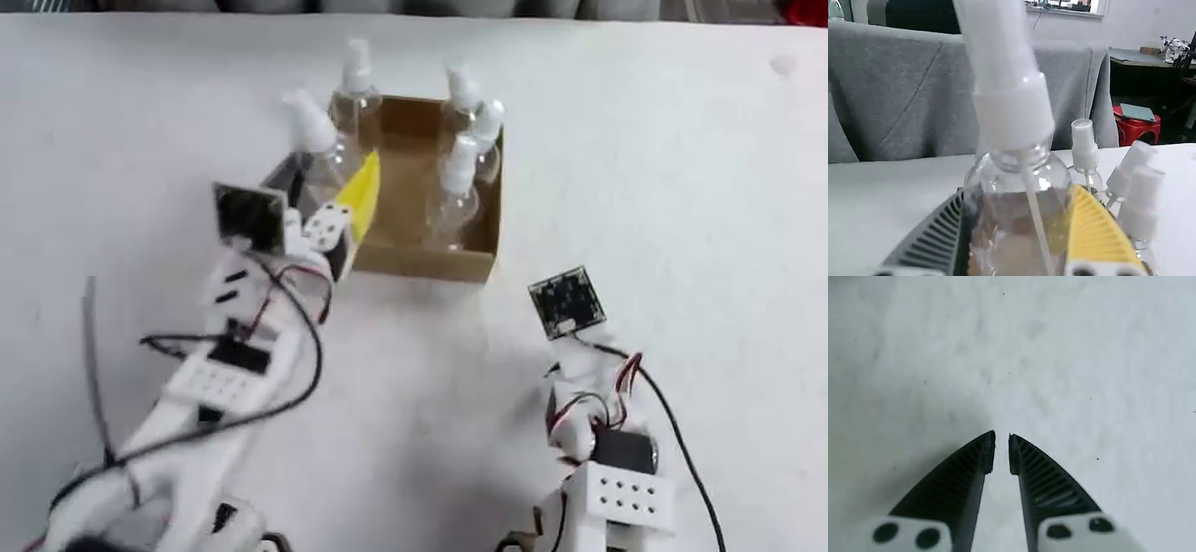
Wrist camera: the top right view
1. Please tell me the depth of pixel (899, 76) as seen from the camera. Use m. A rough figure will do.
0.38 metres or so.
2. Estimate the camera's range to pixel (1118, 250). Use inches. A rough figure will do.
It's about 3 inches away.
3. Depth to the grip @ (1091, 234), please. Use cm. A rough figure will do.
9 centimetres or so.
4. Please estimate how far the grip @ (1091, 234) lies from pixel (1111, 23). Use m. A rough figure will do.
About 2.94 metres.
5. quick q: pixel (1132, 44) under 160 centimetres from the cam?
Nope.
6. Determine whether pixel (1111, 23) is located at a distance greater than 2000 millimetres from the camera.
Yep.
